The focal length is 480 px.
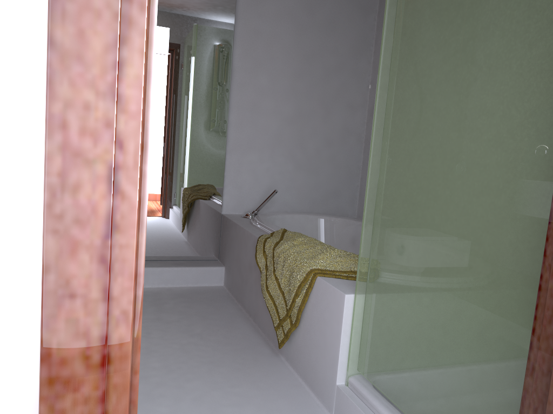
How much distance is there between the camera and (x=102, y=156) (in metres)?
0.43

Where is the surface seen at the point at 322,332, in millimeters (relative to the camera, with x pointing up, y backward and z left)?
(-469, -1780, -172)

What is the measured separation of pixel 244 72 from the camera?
319 centimetres

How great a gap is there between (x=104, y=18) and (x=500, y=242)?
97cm

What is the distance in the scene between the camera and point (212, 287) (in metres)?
3.10

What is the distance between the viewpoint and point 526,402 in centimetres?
90

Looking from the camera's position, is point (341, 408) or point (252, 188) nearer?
point (341, 408)

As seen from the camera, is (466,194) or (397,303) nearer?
(466,194)

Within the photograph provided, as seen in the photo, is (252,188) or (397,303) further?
(252,188)

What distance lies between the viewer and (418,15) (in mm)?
1400

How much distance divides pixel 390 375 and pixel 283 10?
2.55 m

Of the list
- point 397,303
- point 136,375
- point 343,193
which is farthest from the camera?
point 343,193

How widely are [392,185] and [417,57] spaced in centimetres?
38

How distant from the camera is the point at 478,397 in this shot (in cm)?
113

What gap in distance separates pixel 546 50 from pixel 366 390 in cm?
112

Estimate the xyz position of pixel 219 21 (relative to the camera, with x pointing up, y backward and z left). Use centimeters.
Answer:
(119, -306, 36)

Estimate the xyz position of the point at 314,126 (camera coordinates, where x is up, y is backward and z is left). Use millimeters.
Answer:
(572, -3415, -271)

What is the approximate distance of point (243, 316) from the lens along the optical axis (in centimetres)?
262

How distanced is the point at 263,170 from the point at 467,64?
2202mm

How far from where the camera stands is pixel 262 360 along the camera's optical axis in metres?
2.09

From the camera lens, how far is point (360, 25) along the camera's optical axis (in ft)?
11.2

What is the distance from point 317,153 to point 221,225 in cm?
87

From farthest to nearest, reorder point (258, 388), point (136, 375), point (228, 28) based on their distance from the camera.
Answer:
point (228, 28)
point (258, 388)
point (136, 375)
